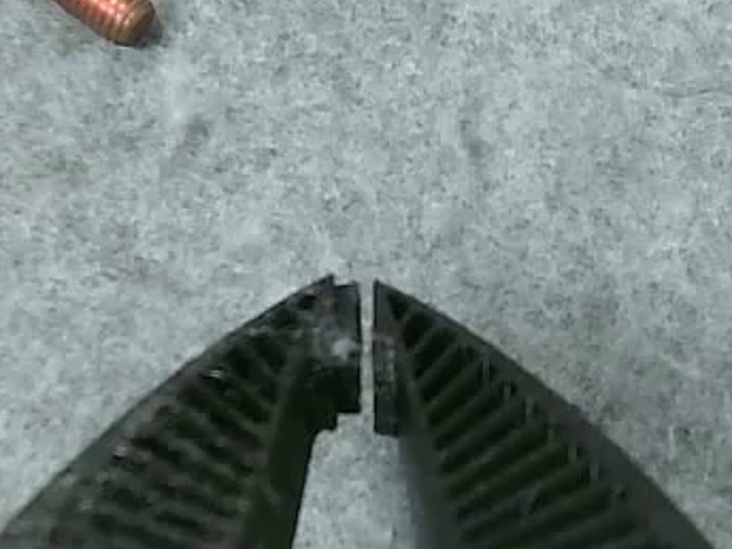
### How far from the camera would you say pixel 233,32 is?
6.2in

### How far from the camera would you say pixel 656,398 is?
6.1in

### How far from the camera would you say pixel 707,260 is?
6.1in

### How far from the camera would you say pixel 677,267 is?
6.1in

